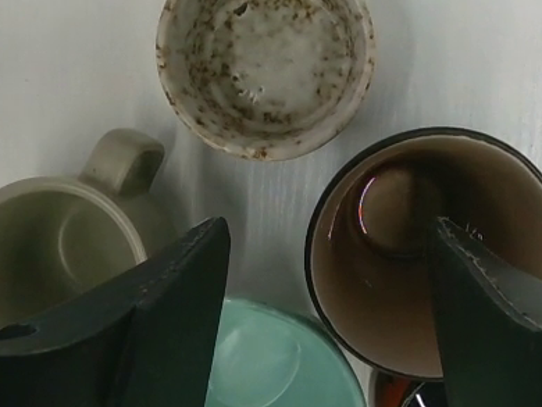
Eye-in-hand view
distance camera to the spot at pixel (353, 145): 21.4 centimeters
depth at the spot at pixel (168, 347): 10.1 centimeters
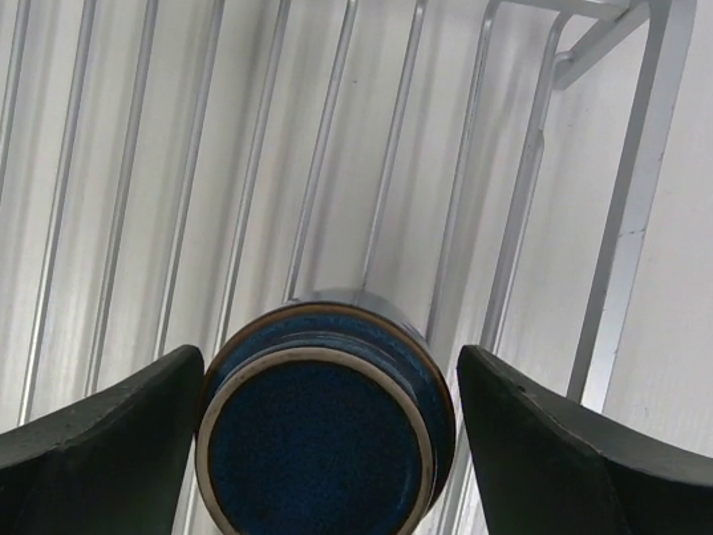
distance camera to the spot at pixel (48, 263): 22.9 centimeters
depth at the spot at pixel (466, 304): 23.2 centimeters
